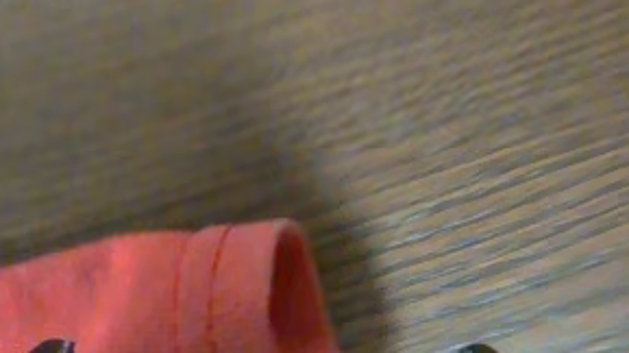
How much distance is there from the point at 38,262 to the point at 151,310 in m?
0.022

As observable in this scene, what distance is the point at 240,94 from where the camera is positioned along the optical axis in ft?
0.387

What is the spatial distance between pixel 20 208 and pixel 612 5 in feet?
0.349

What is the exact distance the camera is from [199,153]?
0.116 m

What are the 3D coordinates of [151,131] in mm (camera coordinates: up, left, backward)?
(8, 27, -116)

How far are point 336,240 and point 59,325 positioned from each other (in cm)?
4.5

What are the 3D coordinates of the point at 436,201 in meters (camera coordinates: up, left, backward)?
(-0.004, -0.020, -0.118)

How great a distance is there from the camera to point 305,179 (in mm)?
117

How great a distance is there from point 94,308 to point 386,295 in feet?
0.150

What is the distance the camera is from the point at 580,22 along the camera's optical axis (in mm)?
124

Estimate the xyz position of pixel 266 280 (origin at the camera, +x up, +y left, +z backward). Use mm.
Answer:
(-14, 7, -100)

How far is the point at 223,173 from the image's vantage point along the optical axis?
116 mm

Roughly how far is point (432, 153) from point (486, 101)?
13 millimetres

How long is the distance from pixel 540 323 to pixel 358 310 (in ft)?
0.096

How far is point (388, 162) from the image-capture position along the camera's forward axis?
11.9cm

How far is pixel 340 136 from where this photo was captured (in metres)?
0.118

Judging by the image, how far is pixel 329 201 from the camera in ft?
0.384

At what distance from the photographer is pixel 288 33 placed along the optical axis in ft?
0.392
